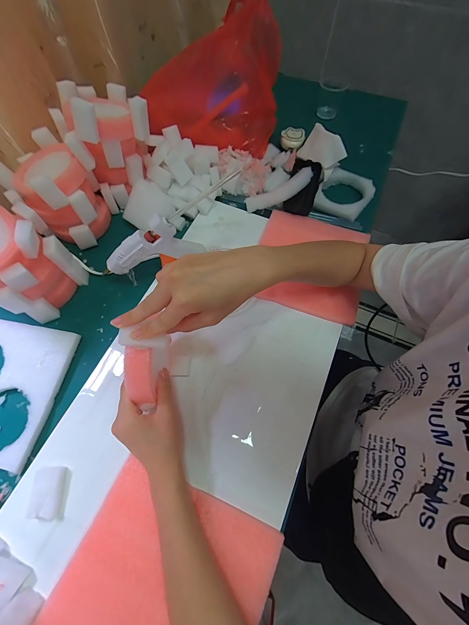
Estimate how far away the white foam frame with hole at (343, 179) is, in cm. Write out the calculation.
Edges: (320, 183), (368, 203)
True span ≈ 9.6 cm
Span in pixels = sqrt((368 - 320)^2 + (203 - 183)^2) = 52 px
Focal length ≈ 260 px
Distance from the camera = focal length * true span / span in pixels = 260 * 9.6 / 52 = 48.0 cm
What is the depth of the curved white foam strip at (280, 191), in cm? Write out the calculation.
Edges: (246, 209), (312, 174)
True span ≈ 13.3 cm
Span in pixels = sqrt((312 - 246)^2 + (209 - 174)^2) = 75 px
Distance from the camera = focal length * true span / span in pixels = 260 * 13.3 / 75 = 46.1 cm
